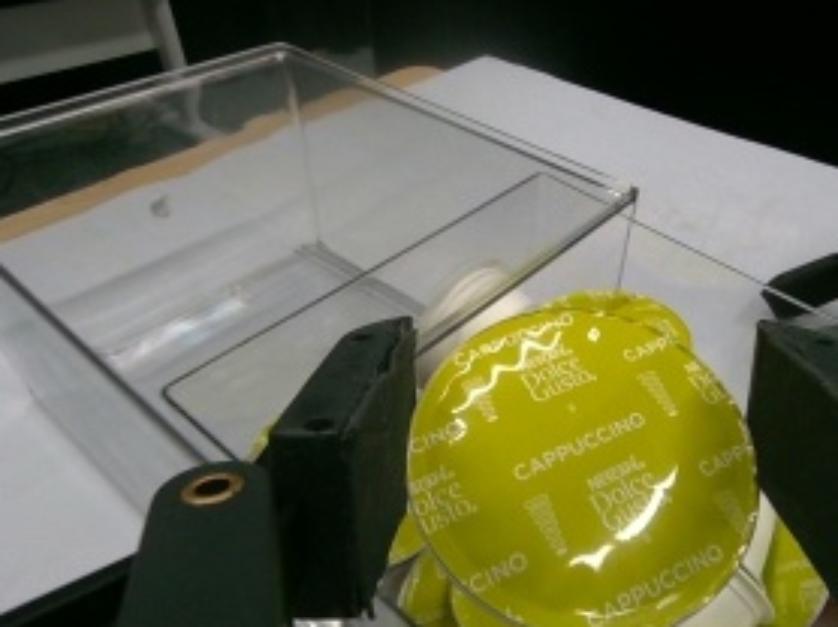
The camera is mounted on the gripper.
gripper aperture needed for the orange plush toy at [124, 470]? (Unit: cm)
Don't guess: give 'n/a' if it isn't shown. n/a
